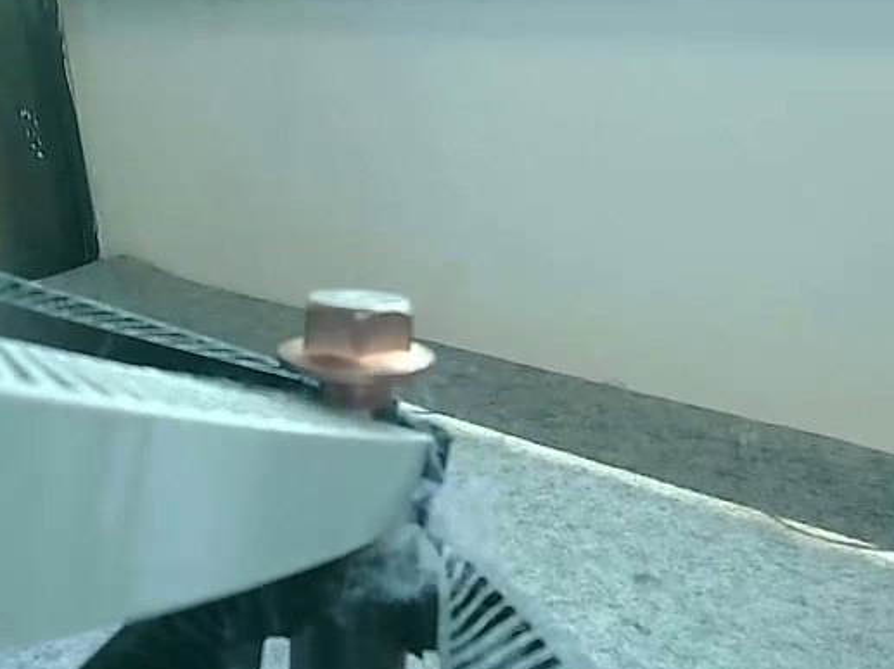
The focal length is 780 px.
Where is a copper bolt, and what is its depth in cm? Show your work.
Pixel: (357, 346)
Endpoints: (308, 298), (404, 380)
Apparent span = √((404 - 308)² + (380 - 298)²) = 126 px
Actual span ≈ 1.6 cm
Depth = focal length × actual span / apparent span = 780 × 1.6 / 126 = 9.9 cm
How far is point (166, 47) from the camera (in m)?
0.623
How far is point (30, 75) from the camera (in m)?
0.663
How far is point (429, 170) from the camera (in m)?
0.532
